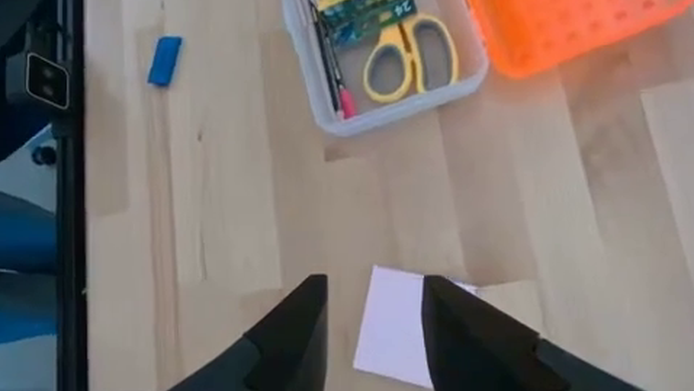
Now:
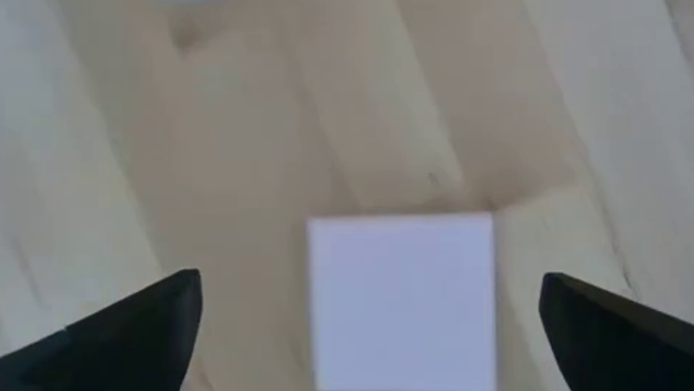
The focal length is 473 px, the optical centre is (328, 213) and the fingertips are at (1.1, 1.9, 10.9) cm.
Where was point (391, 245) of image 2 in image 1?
[415, 291]
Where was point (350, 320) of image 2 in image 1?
[381, 328]
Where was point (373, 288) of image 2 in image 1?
[399, 313]
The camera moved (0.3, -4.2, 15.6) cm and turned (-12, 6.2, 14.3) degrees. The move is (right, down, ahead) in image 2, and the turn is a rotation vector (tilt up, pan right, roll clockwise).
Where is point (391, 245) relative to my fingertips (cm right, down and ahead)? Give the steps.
In image 1: (415, 291)
Lens distortion: small
Without the rotation = (415, 291) rotated by (12, -6.2, -14.3) degrees = (367, 175)
Disparity in y = 175 - 245 = -70 px
Pixels from centre = 175 - 213 = -38 px
Depth = (focal length * move down - pixels from centre * move ahead) / disparity = (473 * (-4.2) - (-38) * 15.6) / (-70) = (-1986.6 - (-592.8)) / (-70) = -1393.8 / (-70) = 19.9 cm
Right of the camera = (x - centre x) * depth / focal length = (391 - 328) * 19.9 / 473 = 2.7 cm
Down from the camera = (y - centre y) * depth / focal length = (245 - 213) * 19.9 / 473 = 1.3 cm
Offset = (right, down, depth) - fingertips = (2.7, 1.3, 19.9) - (1.1, 1.9, 10.9) = (1.6, -0.6, 9.0) cm
Would closing now pinch that exact spot? no
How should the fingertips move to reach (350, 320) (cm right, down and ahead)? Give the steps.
In image 1: (381, 328)
Lens distortion: small
Without the rotation = (381, 328) rotated by (12, -6.2, -14.3) degrees = (343, 217)
Disparity in y = 217 - 320 = -103 px
Pixels from centre = 217 - 213 = 4 px
Depth = (focal length * move down - pixels from centre * move ahead) / disparity = (473 * (-4.2) - 4 * 15.6) / (-103) = (-1986.6 - 62.4) / (-103) = -2049 / (-103) = 19.9 cm
Right of the camera = (x - centre x) * depth / focal length = (350 - 328) * 19.9 / 473 = 0.9 cm
Down from the camera = (y - centre y) * depth / focal length = (320 - 213) * 19.9 / 473 = 4.5 cm
Offset = (right, down, depth) - fingertips = (0.9, 4.5, 19.9) - (1.1, 1.9, 10.9) = (-0.2, 2.6, 9.0) cm
Would closing now pinch that exact spot? no
